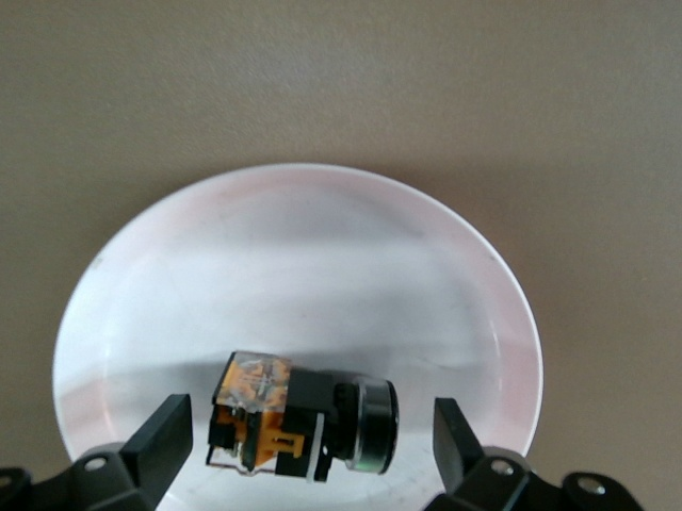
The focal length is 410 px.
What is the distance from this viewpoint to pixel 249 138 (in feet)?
0.49

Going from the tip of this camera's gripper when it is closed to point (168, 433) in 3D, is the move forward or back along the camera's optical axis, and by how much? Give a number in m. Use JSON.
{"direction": "back", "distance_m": 0.033}

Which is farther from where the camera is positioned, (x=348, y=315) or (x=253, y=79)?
(x=348, y=315)

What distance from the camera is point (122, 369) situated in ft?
0.54

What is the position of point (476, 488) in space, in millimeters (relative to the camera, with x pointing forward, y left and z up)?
(97, -32, -55)

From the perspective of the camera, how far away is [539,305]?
17.2 centimetres

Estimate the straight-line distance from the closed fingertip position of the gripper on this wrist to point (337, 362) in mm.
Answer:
20

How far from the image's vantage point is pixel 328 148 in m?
0.15

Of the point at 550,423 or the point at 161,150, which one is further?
the point at 550,423

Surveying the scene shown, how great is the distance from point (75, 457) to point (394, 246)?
0.15m

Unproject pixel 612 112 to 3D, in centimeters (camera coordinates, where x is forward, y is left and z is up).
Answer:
(15.3, -10.0, 5.4)

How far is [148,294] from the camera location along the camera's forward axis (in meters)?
0.16

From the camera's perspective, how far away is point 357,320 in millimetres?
169

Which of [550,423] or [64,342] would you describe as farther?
[550,423]

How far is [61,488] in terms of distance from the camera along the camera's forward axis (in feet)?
0.33

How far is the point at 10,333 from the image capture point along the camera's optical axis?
0.16 meters

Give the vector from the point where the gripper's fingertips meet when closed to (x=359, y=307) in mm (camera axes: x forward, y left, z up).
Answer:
(3, -17, 40)

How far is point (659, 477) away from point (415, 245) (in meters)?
0.17

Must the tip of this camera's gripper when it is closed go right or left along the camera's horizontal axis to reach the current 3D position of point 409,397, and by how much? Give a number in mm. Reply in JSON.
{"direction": "right", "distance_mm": 40}

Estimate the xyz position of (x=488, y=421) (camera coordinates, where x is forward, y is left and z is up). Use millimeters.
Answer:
(176, -62, -70)

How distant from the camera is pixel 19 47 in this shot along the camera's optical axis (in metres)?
0.14

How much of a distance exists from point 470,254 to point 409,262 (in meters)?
0.02

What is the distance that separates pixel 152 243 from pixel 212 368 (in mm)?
58

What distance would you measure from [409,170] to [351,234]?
0.107 ft

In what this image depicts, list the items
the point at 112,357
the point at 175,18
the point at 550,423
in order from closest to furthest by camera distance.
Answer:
1. the point at 175,18
2. the point at 112,357
3. the point at 550,423

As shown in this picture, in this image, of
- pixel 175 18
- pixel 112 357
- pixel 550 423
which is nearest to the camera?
pixel 175 18

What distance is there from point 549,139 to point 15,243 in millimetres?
206
